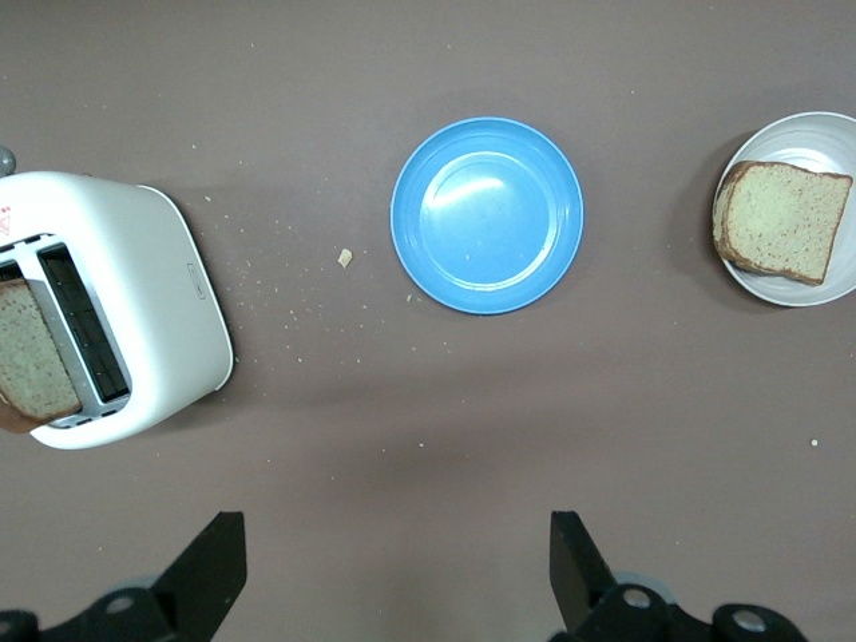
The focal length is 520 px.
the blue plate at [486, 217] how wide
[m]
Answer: 0.20 m.
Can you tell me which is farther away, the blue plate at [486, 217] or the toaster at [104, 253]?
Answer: The blue plate.
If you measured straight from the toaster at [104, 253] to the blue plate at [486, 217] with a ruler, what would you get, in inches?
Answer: 14 in.
